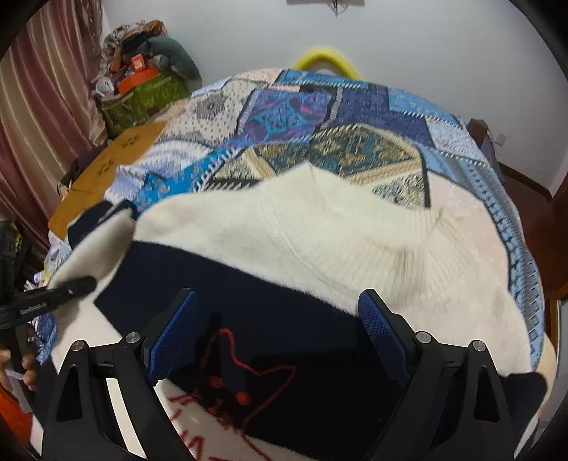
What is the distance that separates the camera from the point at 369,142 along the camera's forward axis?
0.792 feet

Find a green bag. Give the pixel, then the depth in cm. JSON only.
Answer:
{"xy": [142, 96], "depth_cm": 96.8}

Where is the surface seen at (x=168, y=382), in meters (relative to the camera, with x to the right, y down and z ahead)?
(-0.071, 0.095, 0.106)

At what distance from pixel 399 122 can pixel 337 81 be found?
231mm

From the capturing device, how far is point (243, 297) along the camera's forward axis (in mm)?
138

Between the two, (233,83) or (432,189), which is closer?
(432,189)

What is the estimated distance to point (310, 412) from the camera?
87mm

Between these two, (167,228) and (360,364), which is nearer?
(360,364)

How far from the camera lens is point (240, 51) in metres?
1.00

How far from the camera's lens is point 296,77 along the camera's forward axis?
0.52 m

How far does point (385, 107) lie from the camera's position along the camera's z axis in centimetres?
39.6

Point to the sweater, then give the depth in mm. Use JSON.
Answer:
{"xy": [302, 234], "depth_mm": 152}

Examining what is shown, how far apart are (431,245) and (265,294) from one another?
12.2cm

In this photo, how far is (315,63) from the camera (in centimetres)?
96.7

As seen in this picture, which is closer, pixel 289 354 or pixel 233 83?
pixel 289 354

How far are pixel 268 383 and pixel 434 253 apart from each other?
0.14 metres

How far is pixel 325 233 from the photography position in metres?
0.15

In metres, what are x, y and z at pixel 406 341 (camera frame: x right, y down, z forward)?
(0.049, 0.040, 0.066)

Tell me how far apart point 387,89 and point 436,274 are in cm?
54.4

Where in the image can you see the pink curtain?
(46, 117)

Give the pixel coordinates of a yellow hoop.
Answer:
(327,57)
